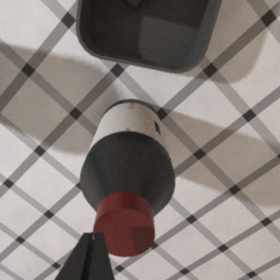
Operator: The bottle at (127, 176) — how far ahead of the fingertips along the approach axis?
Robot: 3.2 cm forward.
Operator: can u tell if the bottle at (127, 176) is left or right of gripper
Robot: I'm going with right.
